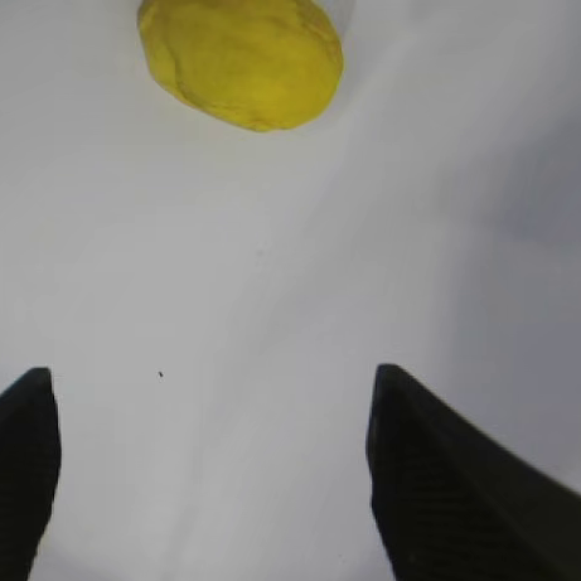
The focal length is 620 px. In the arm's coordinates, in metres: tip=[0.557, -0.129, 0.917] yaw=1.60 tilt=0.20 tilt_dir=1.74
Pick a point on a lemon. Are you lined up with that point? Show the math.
Lemon: pixel (240, 62)
Going straight down, the gripper lands at: (137, 216)
Error right in the image ≈ 0.030 m
Error up in the image ≈ 0.058 m
Image right, in the arm's axes = (cos(yaw), sin(yaw)) = (cos(1.60), sin(1.60)) = (-0.029, 1.000)
Image up, in the arm's axes = (-sin(yaw), cos(yaw)) = (-1.000, -0.029)
Move = error right * image right + error up * image up = 0.030 * (-0.029, 1.000) + 0.058 * (-1.000, -0.029) = (-0.059, 0.028) m
Target = tip + move = (0.557, -0.129) + (-0.059, 0.028) = (0.498, -0.101) m
Distance to move = sqrt((-0.059)^2 + 0.028^2) = 0.065 m
Lined up (within 0.02 m)? 0.065 >= 0.02, so no
